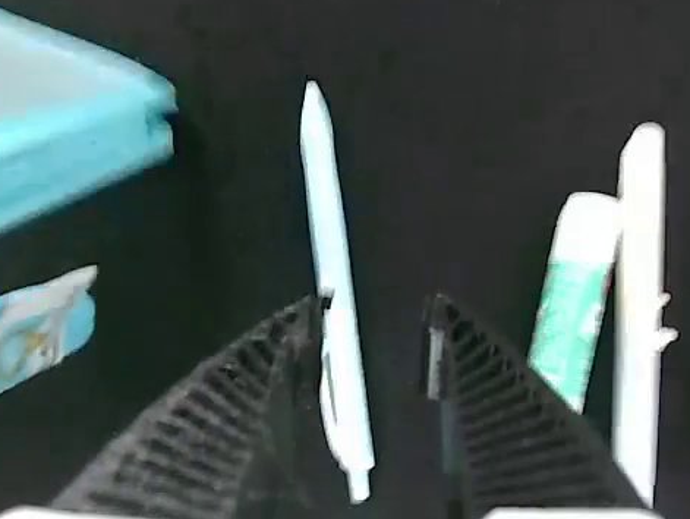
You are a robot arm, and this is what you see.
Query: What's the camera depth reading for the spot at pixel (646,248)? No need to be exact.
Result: 10 in
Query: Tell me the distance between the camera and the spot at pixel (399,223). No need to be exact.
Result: 10 in
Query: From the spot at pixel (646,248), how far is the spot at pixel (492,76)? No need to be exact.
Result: 3 in
